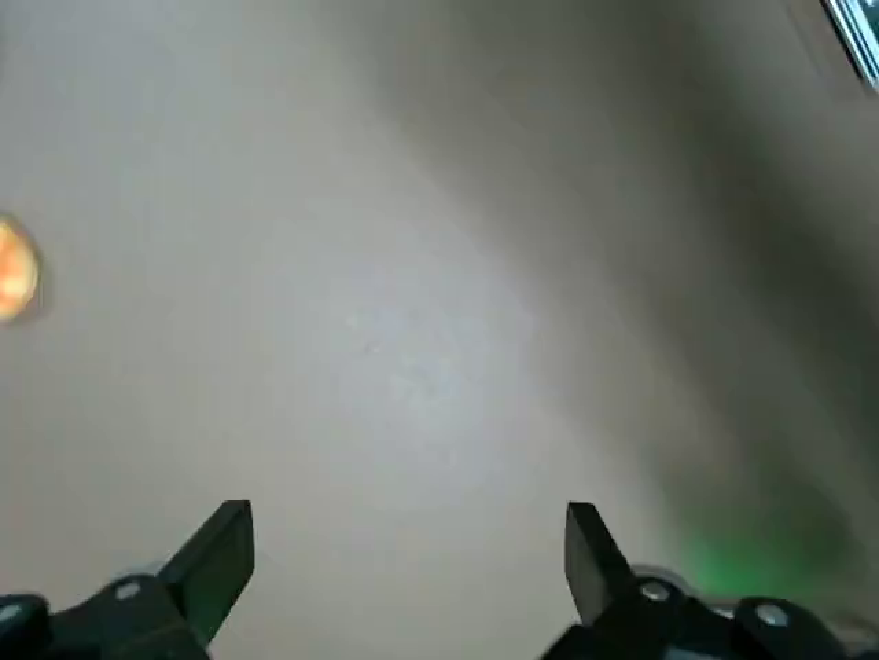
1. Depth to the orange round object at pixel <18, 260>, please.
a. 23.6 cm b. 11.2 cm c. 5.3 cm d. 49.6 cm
d
